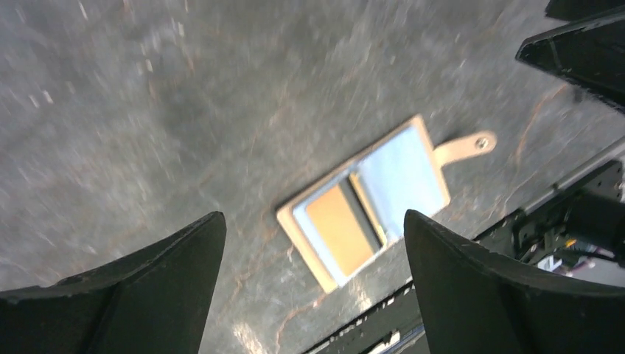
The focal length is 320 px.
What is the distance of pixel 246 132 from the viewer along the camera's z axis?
242mm

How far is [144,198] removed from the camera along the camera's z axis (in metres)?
0.23

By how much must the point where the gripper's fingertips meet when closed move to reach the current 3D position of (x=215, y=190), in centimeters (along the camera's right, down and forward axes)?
(-7.6, -0.9, 9.5)

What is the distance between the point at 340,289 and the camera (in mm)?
315

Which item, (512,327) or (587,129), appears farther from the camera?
(587,129)

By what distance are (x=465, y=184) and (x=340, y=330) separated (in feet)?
0.67

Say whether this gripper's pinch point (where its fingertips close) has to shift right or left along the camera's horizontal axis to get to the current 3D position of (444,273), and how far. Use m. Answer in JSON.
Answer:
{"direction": "right", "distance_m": 0.043}

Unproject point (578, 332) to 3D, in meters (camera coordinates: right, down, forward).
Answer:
(0.043, 0.026, 0.052)

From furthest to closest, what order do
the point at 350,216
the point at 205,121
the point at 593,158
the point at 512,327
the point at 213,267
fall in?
the point at 593,158 > the point at 350,216 > the point at 205,121 > the point at 213,267 > the point at 512,327

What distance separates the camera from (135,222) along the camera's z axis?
8.99 inches

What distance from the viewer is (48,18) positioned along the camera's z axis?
18.3 cm

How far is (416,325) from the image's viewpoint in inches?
14.47

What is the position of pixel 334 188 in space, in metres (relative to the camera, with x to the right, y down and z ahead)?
(0.015, 0.009, 0.273)

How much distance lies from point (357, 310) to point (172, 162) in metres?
0.23

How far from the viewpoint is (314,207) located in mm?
269

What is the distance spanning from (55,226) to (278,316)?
189 millimetres

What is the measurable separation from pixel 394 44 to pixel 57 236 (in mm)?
290

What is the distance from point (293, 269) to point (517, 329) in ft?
0.78

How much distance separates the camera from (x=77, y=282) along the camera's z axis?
7.2 cm

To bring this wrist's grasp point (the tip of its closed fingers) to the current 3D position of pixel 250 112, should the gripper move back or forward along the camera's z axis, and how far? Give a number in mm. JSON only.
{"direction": "forward", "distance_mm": 90}

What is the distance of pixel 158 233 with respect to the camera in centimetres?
23.6

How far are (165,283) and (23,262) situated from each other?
0.19 meters

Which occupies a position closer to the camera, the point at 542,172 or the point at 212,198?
the point at 212,198

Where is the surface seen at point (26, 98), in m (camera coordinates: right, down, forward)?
(-0.174, -0.047, 0.188)

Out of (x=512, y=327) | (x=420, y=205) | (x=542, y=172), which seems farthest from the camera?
(x=542, y=172)

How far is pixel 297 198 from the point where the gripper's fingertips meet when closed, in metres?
0.12
